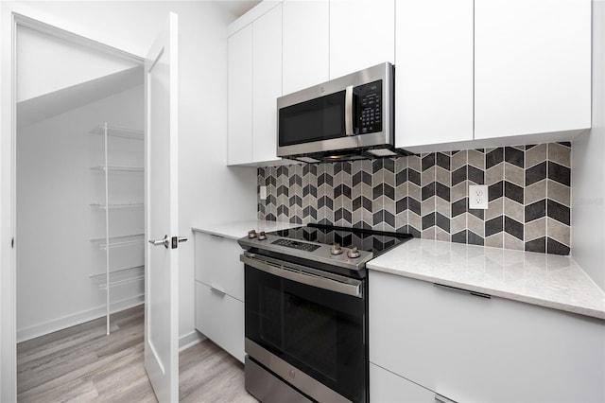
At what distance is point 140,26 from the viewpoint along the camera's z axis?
179 centimetres

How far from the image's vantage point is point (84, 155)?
8.10 feet

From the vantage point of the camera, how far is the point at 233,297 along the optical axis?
174 cm

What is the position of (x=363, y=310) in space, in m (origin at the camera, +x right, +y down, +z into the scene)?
(0.24, 0.44, 1.10)

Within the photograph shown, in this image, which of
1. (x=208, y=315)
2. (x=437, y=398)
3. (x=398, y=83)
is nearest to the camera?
(x=437, y=398)

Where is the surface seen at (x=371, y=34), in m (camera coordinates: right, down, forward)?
(0.35, -0.83, 1.37)

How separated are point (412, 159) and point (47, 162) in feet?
9.27

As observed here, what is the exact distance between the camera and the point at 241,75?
6.91ft

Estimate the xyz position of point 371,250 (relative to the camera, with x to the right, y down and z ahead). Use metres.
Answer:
(0.32, 0.22, 1.27)

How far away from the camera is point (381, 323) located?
1075 mm

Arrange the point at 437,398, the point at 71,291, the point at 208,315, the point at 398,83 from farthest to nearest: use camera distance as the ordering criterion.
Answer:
1. the point at 71,291
2. the point at 208,315
3. the point at 398,83
4. the point at 437,398

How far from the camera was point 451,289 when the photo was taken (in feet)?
2.97

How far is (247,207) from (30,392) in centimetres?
173

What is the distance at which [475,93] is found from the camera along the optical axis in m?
1.10

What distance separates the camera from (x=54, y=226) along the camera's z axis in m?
2.32

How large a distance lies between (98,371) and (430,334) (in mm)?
2054

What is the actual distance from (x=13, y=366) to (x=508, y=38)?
2623 mm

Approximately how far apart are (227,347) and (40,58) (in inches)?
77.6

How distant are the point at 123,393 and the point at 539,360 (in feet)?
6.55

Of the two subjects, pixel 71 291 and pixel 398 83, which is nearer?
pixel 398 83

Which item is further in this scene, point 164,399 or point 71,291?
point 71,291

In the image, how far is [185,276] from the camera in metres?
2.09

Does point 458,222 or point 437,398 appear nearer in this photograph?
point 437,398
